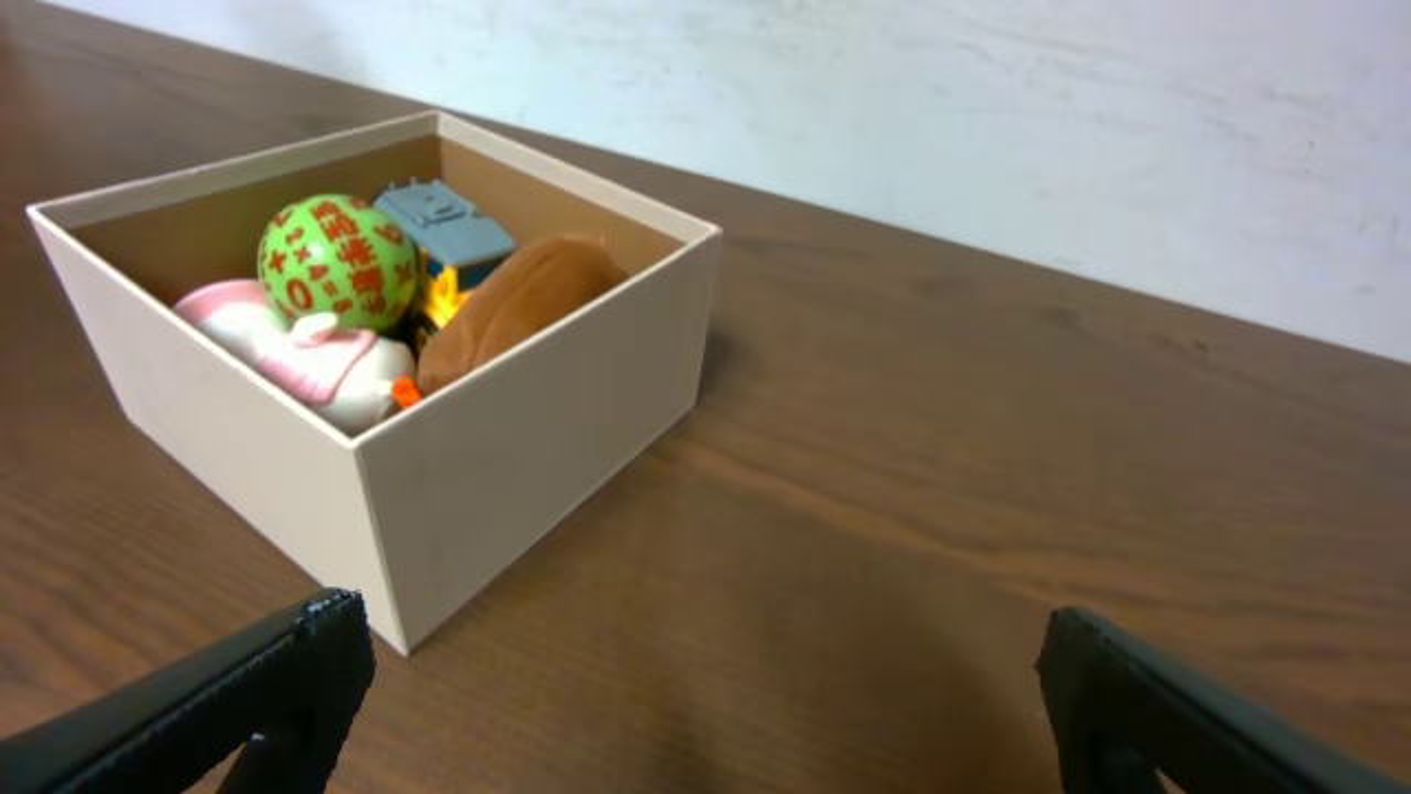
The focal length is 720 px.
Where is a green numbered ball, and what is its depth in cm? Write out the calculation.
Position in the image: (336, 250)
Endpoints: (332, 310), (345, 196)
Apparent span = √((345 - 332)² + (310 - 196)²) = 115 px
Physical span ≈ 5.0 cm
Depth = focal length · physical span / apparent span = 720 · 5.0 / 115 = 31.3 cm
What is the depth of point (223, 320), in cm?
29.9
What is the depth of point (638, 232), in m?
0.334
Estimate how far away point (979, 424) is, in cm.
39.7
